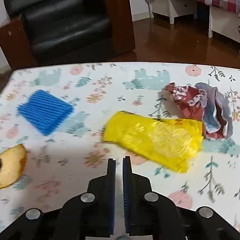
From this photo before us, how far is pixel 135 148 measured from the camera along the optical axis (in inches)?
6.50

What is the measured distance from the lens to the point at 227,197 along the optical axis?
0.125 m

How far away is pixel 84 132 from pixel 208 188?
146 millimetres

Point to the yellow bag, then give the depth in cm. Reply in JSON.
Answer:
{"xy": [154, 139], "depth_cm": 15.9}

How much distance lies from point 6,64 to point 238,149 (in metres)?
2.007

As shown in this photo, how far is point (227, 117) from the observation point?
0.492 feet

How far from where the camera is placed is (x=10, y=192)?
0.525ft

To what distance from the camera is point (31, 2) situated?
43.38 inches

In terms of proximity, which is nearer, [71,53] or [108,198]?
[108,198]

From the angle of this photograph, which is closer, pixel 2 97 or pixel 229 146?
pixel 229 146

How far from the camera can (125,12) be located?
41.54 inches

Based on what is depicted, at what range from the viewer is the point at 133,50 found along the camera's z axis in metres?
1.306

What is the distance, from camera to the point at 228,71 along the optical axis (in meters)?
0.218

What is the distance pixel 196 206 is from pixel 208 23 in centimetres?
216.0

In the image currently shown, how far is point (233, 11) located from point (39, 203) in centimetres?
154.1

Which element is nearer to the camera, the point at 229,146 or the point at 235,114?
the point at 229,146

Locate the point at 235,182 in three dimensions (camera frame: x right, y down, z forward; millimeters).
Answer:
(108, 59, 131)

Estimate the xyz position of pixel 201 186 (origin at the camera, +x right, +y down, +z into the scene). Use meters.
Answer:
(0.072, 0.059, 0.138)
